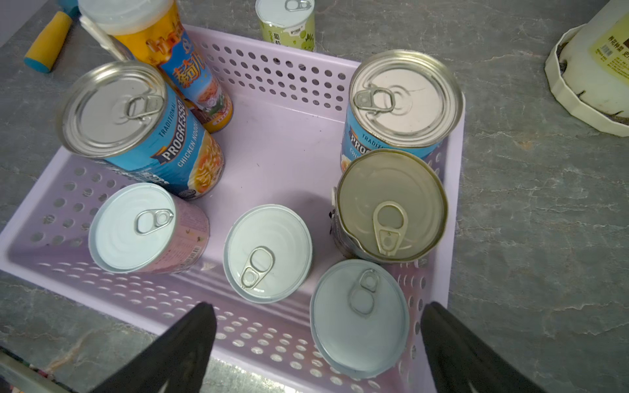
The lilac basket seen at <279, 136> and the surface at <173, 69> sit about 124 millimeters from each other.
The surface at <109, 299> and the surface at <177, 328> sit about 137 millimeters from each other.
The surface at <332, 176> and the surface at <200, 275> sit about 177 millimeters from each other.
